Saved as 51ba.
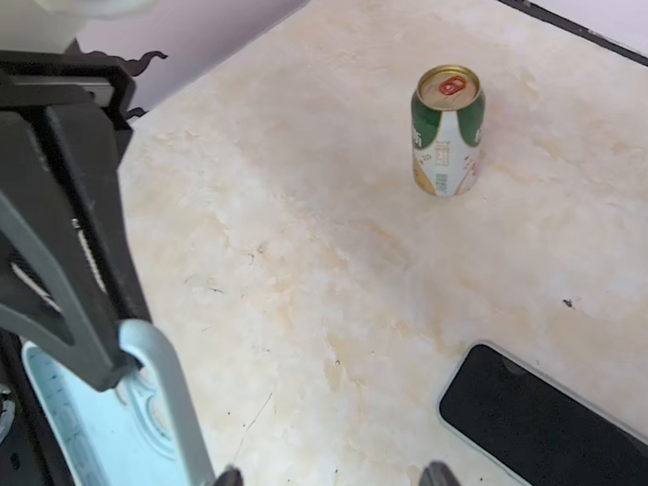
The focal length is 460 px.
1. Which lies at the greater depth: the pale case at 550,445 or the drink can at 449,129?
the drink can
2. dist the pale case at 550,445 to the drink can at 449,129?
246 mm
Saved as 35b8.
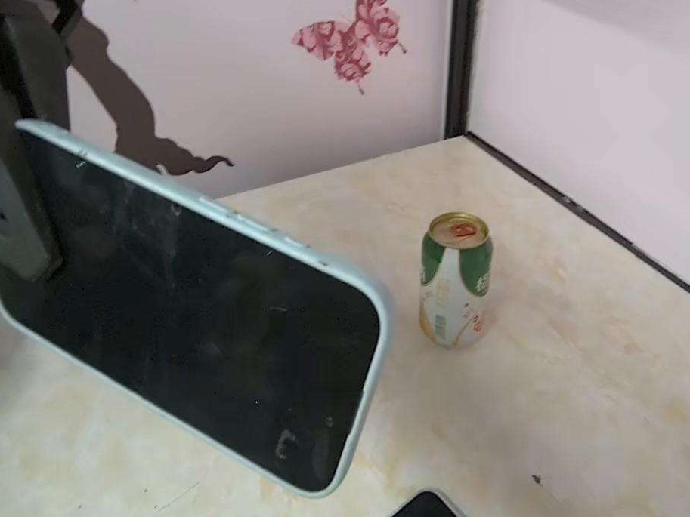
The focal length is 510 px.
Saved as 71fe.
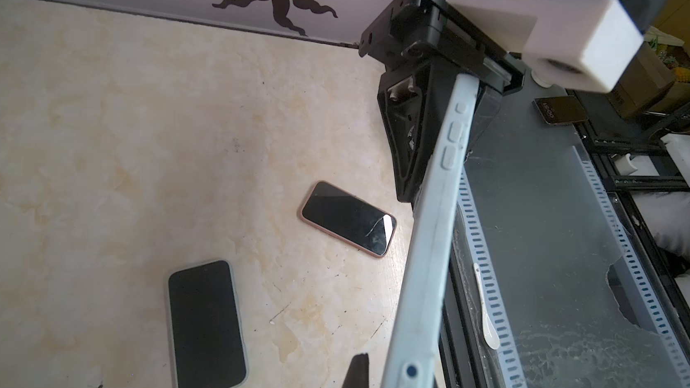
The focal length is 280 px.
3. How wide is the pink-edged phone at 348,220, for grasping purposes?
73 mm
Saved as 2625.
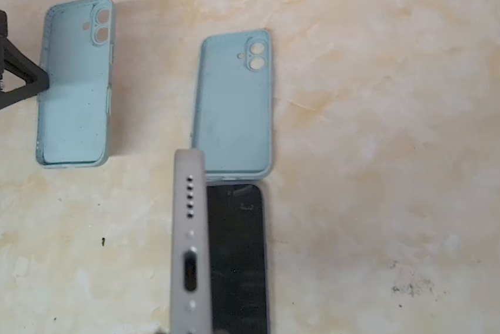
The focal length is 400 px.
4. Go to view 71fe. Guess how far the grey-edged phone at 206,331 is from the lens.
345 mm
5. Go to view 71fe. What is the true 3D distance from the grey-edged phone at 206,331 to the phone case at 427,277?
377 mm
